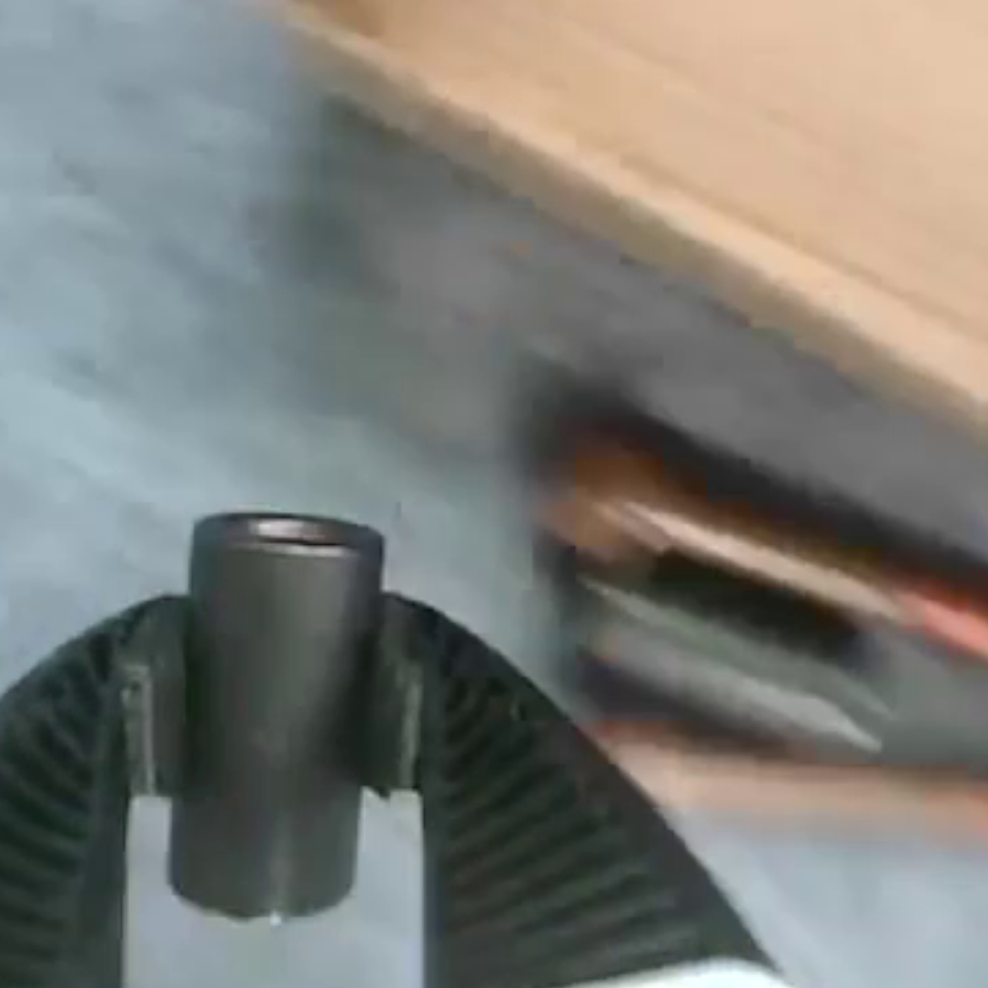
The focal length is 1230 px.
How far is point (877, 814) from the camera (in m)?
0.166
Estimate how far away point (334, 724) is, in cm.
11.8
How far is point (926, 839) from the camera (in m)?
0.170
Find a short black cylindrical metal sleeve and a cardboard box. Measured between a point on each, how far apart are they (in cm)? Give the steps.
Short black cylindrical metal sleeve: at (282, 585), depth: about 11.5 cm
Cardboard box: at (896, 45), depth: about 14.6 cm
Gap in the image plane: about 9.1 cm
Depth gap = 14.6 - 11.5 = 3.1 cm
Distance = sqrt(gap in the image plane^2 + depth gap^2) = sqrt(9.1^2 + 3.1^2) = 9.6 cm
